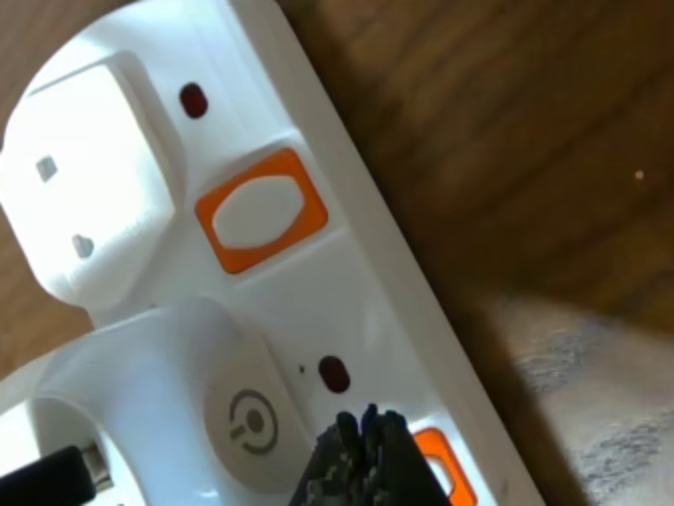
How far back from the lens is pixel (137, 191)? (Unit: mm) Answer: 123 millimeters
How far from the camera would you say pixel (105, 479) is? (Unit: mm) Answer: 94 millimeters
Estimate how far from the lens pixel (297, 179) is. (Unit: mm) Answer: 116 millimeters
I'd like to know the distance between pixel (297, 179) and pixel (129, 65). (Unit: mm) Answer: 39 millimeters
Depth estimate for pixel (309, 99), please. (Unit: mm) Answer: 123 millimeters
